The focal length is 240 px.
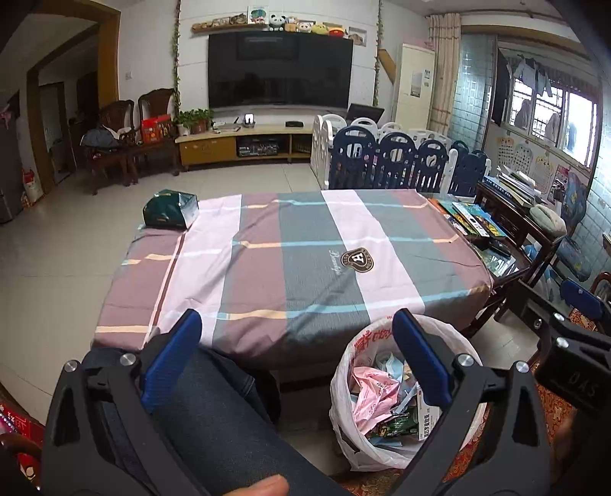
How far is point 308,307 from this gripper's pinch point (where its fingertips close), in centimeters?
29.7

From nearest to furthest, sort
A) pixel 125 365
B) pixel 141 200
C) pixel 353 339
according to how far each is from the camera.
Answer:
pixel 125 365 < pixel 353 339 < pixel 141 200

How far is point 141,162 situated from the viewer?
235.4 cm

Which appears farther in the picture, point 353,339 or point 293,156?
point 293,156

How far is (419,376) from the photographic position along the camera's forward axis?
8.2cm

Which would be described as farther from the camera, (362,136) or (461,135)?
(461,135)

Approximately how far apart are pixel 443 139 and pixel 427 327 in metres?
2.905

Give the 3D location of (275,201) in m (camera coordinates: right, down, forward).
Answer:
(-0.064, -0.137, 0.729)

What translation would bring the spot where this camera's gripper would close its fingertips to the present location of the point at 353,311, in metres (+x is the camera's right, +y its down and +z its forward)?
(0.105, 0.088, 0.280)

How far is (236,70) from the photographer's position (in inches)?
80.06

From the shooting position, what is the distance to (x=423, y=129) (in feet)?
7.622

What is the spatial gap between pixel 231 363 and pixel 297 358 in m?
0.122

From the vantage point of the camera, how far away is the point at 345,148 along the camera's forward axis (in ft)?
5.334

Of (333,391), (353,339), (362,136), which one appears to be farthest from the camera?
(362,136)

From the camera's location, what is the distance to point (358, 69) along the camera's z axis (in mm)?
2223

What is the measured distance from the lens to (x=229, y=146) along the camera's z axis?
222.6cm

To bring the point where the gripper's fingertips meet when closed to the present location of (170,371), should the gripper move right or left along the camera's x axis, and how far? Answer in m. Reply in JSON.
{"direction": "left", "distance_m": 0.054}

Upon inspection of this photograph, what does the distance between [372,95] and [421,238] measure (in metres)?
2.734

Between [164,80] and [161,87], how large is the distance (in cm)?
9.3

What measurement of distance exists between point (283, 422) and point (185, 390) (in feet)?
1.758

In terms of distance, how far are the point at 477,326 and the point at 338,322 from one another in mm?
853

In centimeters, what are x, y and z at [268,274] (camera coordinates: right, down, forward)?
(-5.7, 6.0, 48.3)

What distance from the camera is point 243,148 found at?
7.573 ft

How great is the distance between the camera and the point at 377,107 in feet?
8.459

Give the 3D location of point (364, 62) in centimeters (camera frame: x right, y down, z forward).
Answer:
(84.5, -227.2, 216.2)

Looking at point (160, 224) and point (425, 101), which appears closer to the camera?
point (160, 224)

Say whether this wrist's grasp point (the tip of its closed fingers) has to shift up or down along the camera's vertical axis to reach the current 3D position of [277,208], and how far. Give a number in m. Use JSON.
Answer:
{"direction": "up", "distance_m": 0.145}
